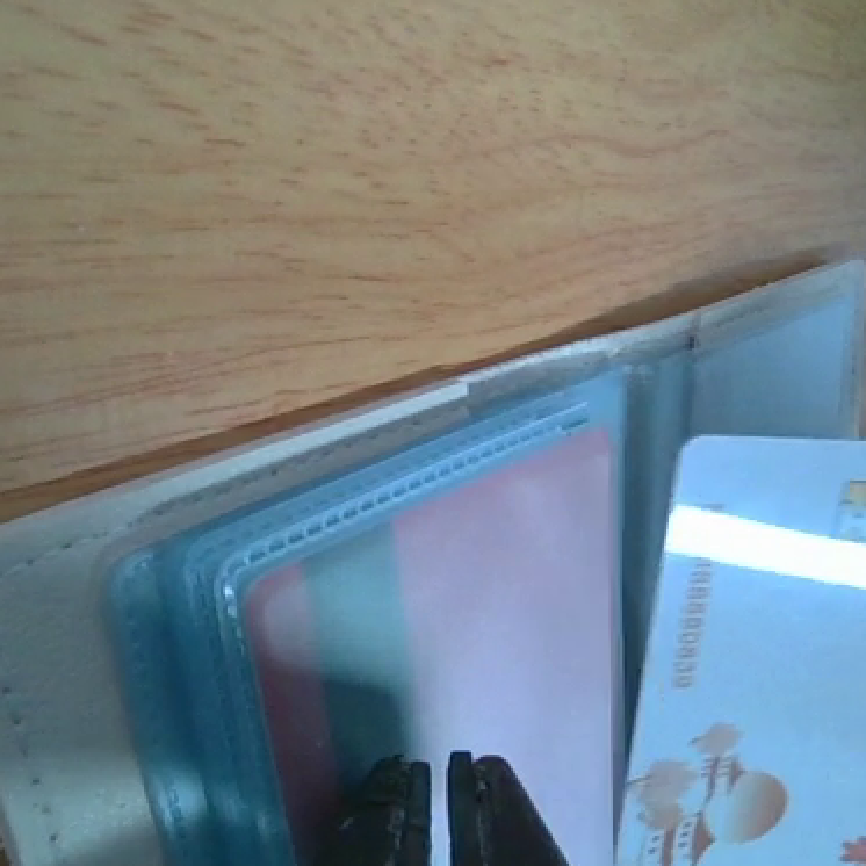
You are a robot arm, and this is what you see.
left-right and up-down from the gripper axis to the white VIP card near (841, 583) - Right: 0.053 metres, up: 0.008 metres
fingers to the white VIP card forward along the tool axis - 0.032 metres
